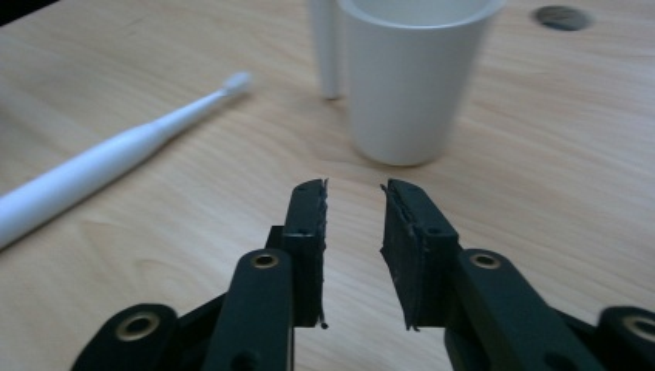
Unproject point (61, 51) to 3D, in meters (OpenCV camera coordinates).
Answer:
(-0.280, -0.141, 0.351)

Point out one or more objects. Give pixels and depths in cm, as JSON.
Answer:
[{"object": "white mug", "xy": [405, 76], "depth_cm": 16.4}]

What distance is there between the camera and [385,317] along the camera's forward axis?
0.530 ft

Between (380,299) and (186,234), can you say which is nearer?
(380,299)

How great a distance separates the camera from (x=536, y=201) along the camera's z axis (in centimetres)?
19.4

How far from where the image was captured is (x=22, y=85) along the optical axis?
1.039ft

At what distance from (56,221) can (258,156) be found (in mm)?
134

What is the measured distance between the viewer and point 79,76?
319 mm

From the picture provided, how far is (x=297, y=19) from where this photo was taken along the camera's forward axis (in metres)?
0.35

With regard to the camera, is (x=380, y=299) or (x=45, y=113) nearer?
(x=380, y=299)

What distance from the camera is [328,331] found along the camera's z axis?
160mm

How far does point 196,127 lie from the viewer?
0.849ft

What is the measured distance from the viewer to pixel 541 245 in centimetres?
17.7

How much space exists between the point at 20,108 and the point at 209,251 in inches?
9.83

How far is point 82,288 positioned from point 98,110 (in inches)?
6.54

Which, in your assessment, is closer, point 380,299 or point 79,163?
point 380,299

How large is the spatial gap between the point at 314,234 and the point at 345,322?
0.10 meters

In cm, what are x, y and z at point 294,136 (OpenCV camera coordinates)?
(-2.4, -3.5, 24.4)
